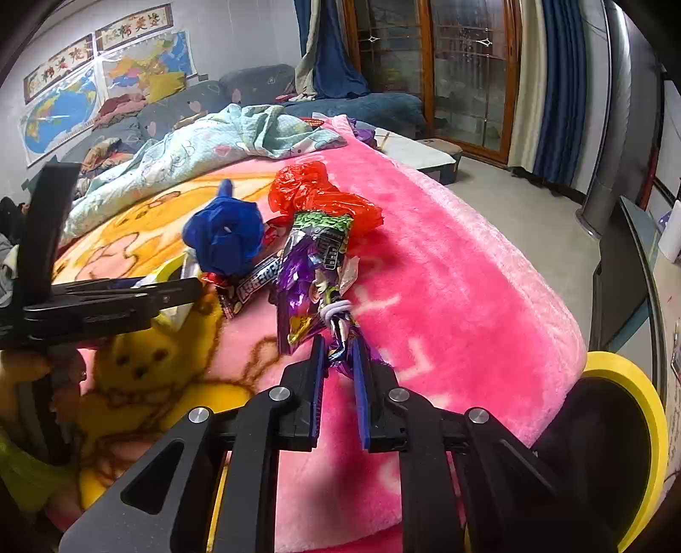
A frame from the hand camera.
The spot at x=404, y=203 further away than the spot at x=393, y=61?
no
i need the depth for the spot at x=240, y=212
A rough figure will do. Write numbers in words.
eighteen centimetres
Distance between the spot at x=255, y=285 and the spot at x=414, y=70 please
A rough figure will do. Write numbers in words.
two hundred sixty-one centimetres
